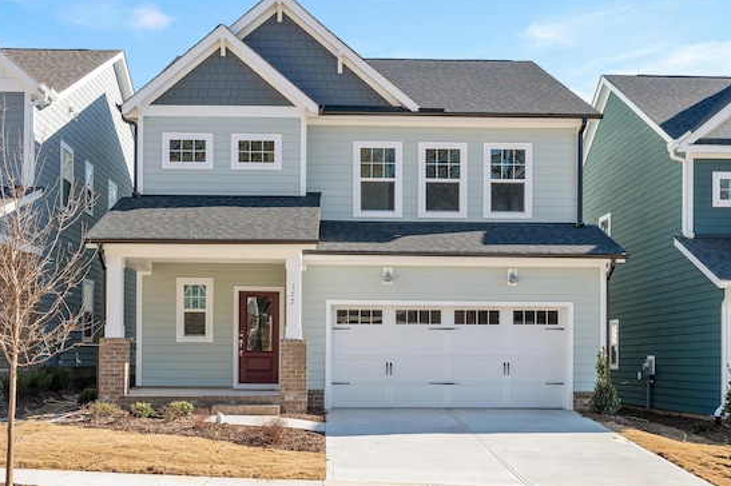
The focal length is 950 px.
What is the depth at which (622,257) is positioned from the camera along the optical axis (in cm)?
1964

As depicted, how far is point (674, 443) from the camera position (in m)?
16.5

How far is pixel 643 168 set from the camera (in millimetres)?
23824

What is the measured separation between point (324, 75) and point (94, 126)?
7.29 m

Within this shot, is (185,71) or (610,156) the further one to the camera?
(610,156)

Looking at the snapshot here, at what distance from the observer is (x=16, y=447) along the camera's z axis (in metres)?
13.5

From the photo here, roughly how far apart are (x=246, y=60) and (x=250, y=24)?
181cm

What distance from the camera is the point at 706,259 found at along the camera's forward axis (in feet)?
65.9

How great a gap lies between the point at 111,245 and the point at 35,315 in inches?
158

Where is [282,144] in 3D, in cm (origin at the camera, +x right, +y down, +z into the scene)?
(-182, -215, 2086)

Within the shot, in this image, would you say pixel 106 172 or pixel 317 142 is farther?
pixel 106 172

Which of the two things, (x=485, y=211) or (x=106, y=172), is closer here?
(x=485, y=211)

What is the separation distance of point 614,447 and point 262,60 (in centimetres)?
1068

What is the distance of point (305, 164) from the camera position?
2095 cm

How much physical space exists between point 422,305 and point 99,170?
1105cm

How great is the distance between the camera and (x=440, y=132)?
21.6 m

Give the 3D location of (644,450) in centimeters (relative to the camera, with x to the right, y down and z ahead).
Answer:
(457, 340, 1574)

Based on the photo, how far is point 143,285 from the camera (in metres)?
21.3

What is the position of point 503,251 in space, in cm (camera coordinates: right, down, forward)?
(282, 18, 1962)

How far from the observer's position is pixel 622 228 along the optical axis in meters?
25.3

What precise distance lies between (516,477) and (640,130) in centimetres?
1286
